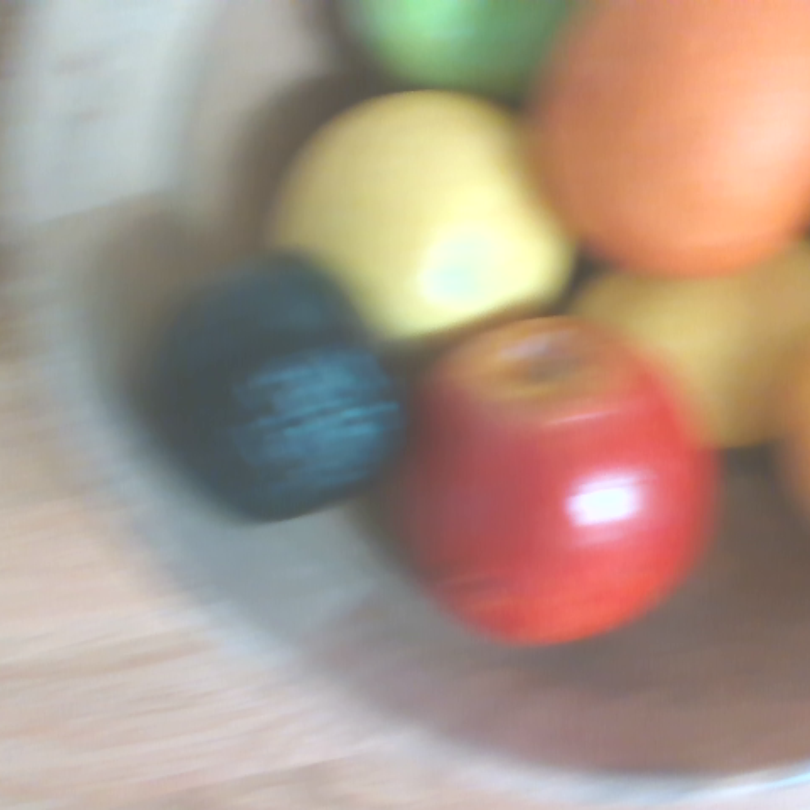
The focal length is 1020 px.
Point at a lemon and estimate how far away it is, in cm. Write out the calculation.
Location: (412, 198)
Edge pixels: (362, 105), (460, 327)
Apparent size = √((460 - 362)² + (327 - 105)²) = 243 px
Physical size ≈ 6.3 cm
Distance = focal length × physical size / apparent size = 1020 × 6.3 / 243 = 26.4 cm
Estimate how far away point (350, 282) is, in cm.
25.4
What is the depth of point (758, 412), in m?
0.27
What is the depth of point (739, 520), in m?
0.29
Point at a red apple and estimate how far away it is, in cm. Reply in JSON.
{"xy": [556, 505], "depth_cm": 22.8}
